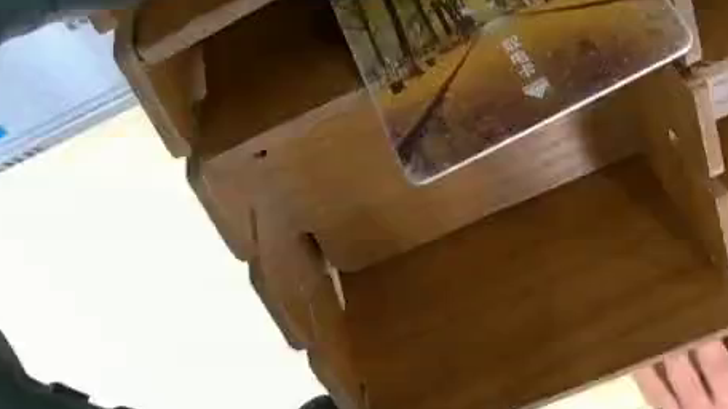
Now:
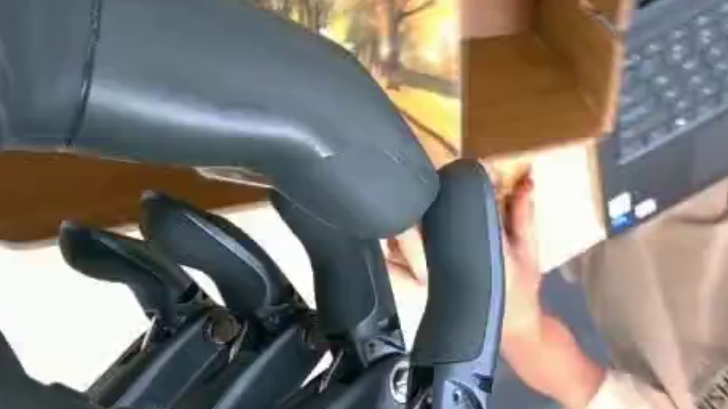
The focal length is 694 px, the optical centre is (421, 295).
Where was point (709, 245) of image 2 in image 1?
out of view
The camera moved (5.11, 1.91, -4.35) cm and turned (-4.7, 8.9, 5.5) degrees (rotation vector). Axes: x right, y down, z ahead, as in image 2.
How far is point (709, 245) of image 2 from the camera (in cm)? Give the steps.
Match in image 1: out of view, so can't triangulate
Estimated depth ≈ 82.6 cm
